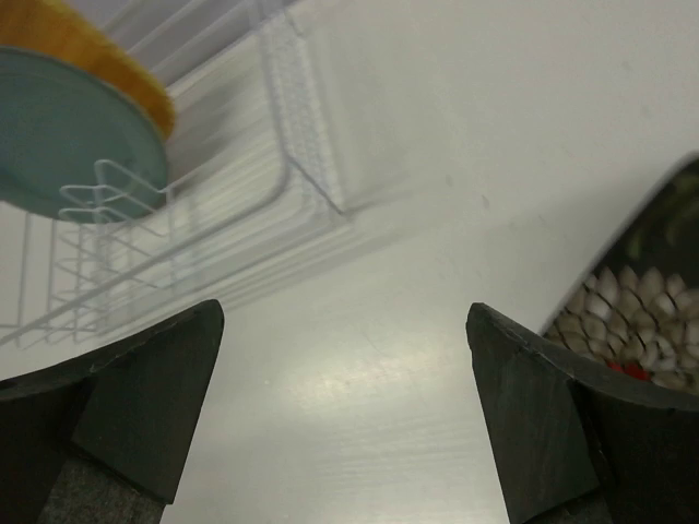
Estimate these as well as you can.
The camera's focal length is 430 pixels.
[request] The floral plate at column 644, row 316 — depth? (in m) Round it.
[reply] About 0.25 m
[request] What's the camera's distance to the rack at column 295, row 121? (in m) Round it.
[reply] About 0.44 m
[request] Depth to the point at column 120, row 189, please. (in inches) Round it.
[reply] About 18 in
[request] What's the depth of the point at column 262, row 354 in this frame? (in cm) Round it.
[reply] About 39 cm
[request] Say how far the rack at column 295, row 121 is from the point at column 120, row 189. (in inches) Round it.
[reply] About 8 in
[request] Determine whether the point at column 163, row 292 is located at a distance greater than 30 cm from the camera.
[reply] Yes
